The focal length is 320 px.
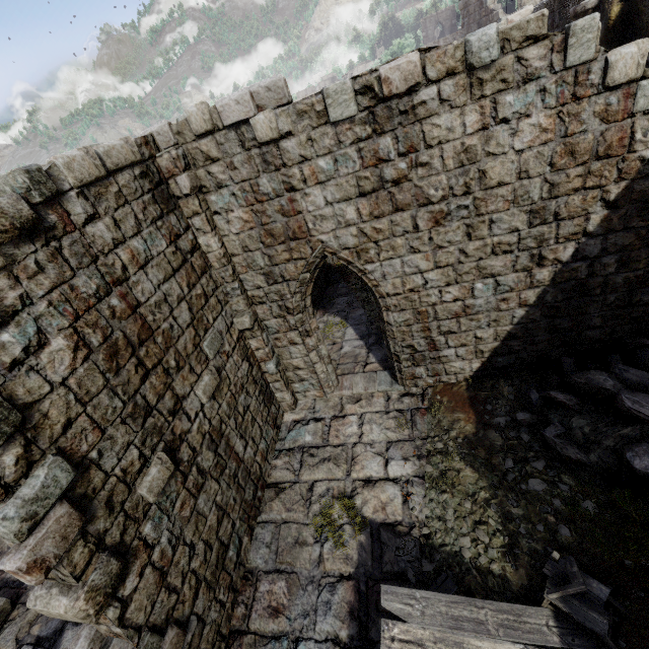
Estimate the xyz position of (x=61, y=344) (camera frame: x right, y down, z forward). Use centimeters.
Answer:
(-302, 23, 373)

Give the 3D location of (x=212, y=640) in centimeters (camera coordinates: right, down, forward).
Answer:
(-175, 495, 508)

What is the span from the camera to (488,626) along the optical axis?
4.11 m

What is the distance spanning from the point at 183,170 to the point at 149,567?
19.8 feet

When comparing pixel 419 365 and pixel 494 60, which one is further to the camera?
pixel 419 365

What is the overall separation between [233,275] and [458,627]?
6.56m

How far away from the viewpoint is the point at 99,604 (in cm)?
358

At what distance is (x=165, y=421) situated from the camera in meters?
5.01

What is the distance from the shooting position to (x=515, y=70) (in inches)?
175

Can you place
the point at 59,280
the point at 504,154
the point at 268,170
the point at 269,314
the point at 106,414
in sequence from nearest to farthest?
the point at 59,280 < the point at 106,414 < the point at 504,154 < the point at 268,170 < the point at 269,314

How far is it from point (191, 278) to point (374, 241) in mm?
3470

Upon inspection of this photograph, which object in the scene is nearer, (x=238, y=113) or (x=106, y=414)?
(x=106, y=414)

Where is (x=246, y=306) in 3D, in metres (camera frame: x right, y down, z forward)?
(-1.69, -0.39, 7.09)

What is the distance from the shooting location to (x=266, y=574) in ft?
19.5

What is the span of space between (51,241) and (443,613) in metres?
6.67

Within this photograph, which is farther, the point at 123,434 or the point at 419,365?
the point at 419,365

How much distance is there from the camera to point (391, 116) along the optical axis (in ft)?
16.2

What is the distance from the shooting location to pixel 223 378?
654 cm

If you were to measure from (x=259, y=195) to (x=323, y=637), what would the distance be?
734cm

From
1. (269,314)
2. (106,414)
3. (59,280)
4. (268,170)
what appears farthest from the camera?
(269,314)

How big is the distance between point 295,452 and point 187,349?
12.5ft

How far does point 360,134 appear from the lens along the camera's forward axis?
513 cm

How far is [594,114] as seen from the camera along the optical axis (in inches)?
179
